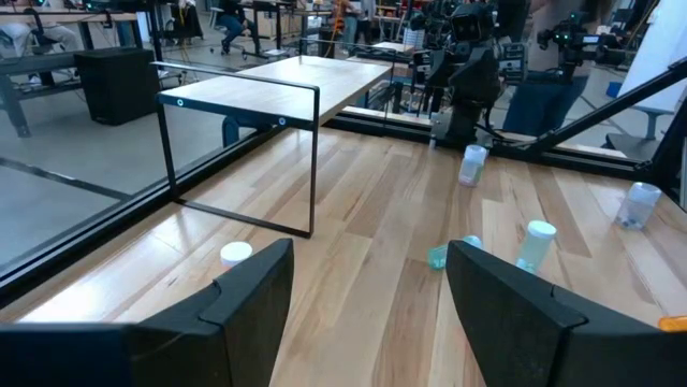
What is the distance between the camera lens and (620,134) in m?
2.215

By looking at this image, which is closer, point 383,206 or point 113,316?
point 113,316

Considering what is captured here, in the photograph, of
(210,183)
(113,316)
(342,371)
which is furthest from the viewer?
(210,183)

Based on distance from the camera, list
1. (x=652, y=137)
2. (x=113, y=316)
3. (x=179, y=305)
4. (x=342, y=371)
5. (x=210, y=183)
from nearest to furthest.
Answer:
(x=179, y=305) → (x=342, y=371) → (x=113, y=316) → (x=210, y=183) → (x=652, y=137)

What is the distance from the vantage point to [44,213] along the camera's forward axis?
178.4cm

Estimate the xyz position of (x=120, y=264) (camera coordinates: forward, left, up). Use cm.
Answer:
(35.2, 23.0, -7.0)

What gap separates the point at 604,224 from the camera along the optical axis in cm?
49.7

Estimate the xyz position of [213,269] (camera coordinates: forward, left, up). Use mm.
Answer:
(358, 137, -75)

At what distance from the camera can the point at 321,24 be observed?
4518 mm

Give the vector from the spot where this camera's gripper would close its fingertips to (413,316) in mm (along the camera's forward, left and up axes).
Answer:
(215, -54, -93)

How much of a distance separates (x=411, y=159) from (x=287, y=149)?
0.764ft

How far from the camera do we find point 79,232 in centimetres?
36.6

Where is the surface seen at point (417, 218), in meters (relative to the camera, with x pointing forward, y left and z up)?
(0.474, -0.097, -0.030)

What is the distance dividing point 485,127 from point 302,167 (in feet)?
1.265

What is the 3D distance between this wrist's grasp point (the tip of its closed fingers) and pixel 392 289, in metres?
0.258

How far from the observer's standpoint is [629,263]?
1.375ft

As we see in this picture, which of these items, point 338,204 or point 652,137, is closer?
point 338,204

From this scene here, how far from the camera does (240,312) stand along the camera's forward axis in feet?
0.208

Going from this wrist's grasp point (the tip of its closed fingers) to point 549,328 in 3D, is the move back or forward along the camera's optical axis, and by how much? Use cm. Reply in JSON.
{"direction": "back", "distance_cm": 4.7}

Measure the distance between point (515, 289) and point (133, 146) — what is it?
299.4 cm

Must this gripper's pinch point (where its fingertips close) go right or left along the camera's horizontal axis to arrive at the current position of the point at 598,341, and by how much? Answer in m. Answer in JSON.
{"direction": "right", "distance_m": 0.029}

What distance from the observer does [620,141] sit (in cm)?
211.6

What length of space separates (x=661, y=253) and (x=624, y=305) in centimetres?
15.4

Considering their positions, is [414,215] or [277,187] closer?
[414,215]

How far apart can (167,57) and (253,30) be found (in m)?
1.111

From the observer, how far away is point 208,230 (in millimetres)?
414

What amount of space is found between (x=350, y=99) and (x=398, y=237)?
18.8 centimetres
